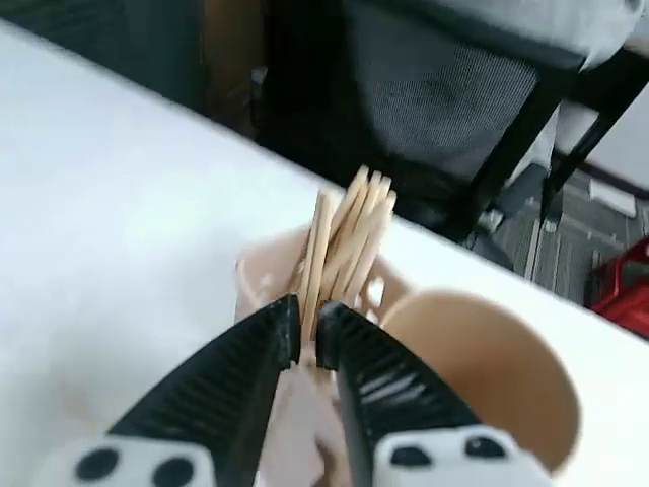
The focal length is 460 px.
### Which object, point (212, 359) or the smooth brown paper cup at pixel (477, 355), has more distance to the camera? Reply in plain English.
The smooth brown paper cup at pixel (477, 355), it's more distant.

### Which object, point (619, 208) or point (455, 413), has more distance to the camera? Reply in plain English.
Point (619, 208), it's more distant.

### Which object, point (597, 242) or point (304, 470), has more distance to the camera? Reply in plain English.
Point (597, 242), it's more distant.

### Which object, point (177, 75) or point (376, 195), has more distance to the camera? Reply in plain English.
Point (177, 75), it's more distant.

